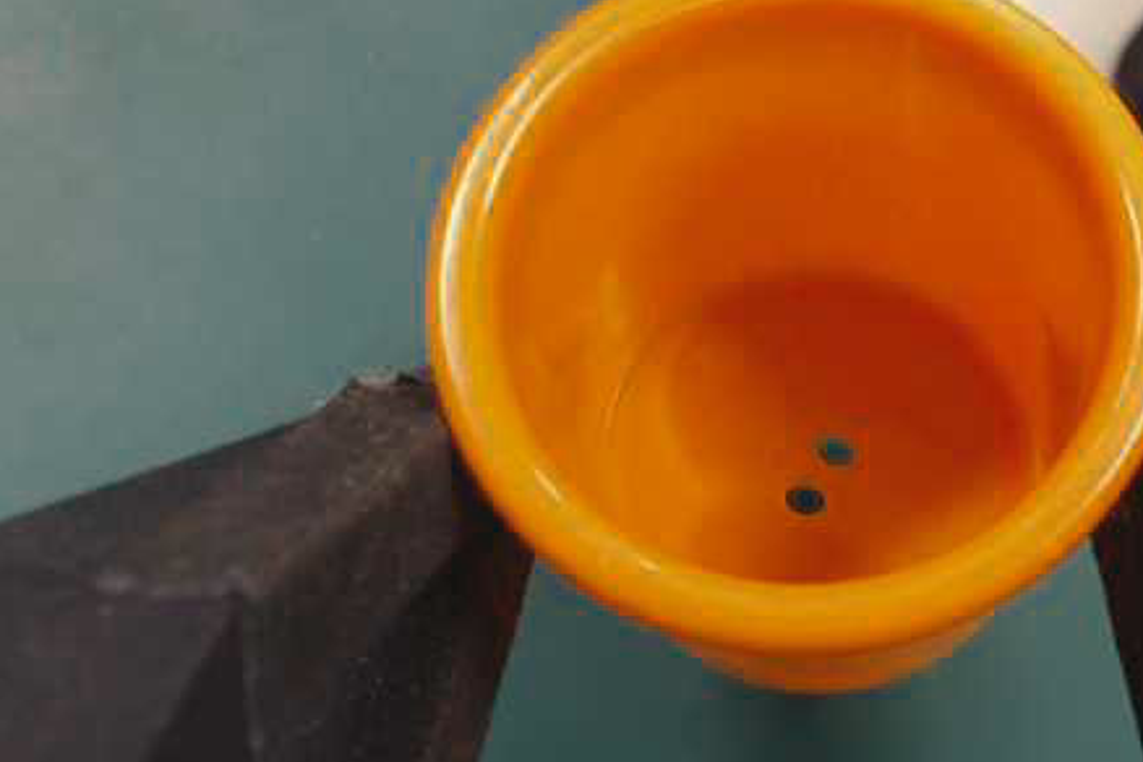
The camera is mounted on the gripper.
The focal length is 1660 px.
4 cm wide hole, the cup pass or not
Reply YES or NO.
NO.

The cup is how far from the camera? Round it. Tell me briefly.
The cup appears at a camera distance of 16 cm.

